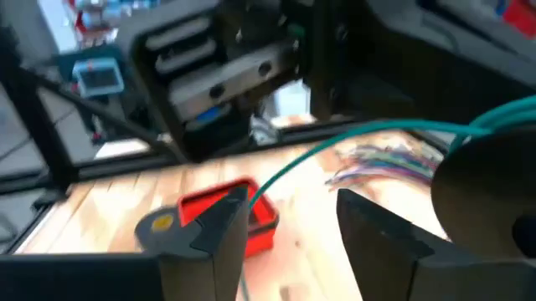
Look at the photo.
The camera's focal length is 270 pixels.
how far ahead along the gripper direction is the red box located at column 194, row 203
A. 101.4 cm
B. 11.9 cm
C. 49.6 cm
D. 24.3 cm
D.
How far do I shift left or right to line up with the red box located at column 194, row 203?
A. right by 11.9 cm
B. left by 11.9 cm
B.
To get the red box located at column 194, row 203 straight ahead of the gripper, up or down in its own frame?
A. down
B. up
A.
